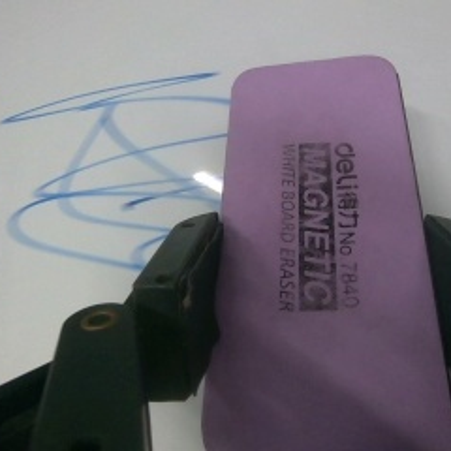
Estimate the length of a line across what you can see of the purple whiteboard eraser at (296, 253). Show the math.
Actual size ≈ 4.2 cm
Edges: (222, 253), (425, 253)
Apparent size = 425 − 222 = 203 px
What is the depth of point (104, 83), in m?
0.18
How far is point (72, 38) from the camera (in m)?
0.19
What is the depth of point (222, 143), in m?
0.15
